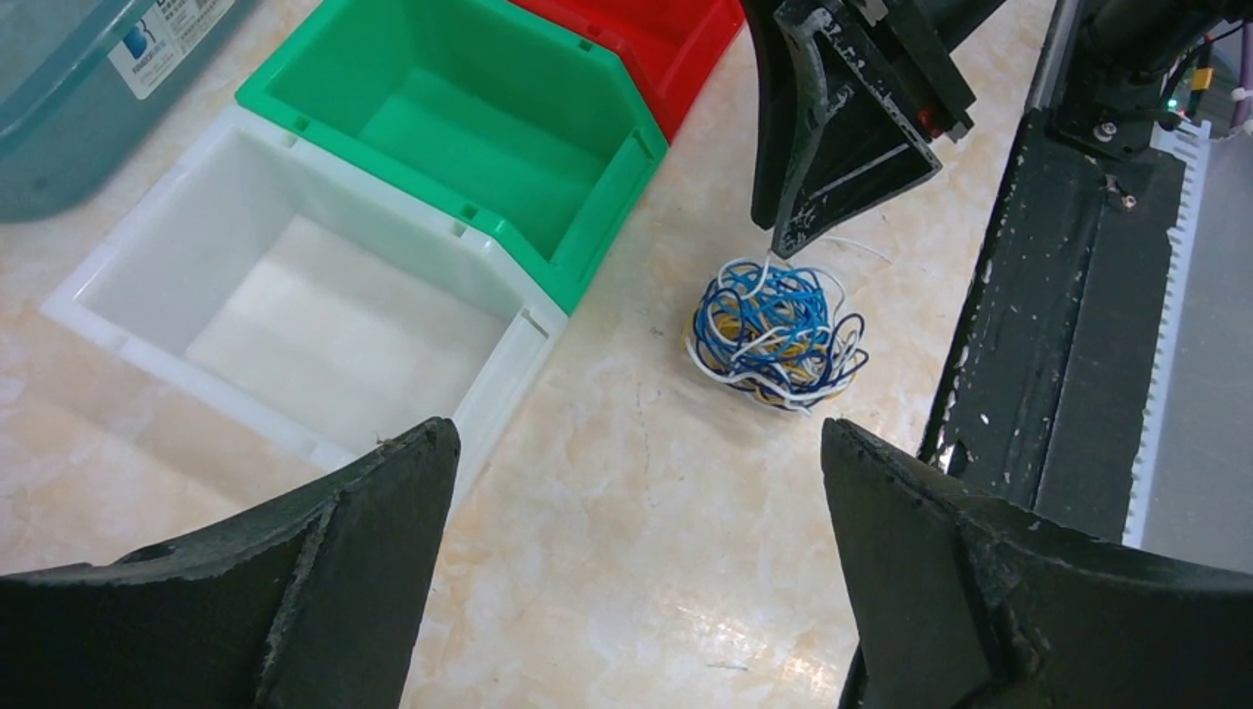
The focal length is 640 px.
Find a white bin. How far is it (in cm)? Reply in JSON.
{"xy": [297, 294], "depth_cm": 34.6}
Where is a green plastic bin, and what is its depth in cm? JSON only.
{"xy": [449, 92], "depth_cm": 39.4}
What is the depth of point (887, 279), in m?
0.395
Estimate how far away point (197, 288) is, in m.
0.313
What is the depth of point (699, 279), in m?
0.380
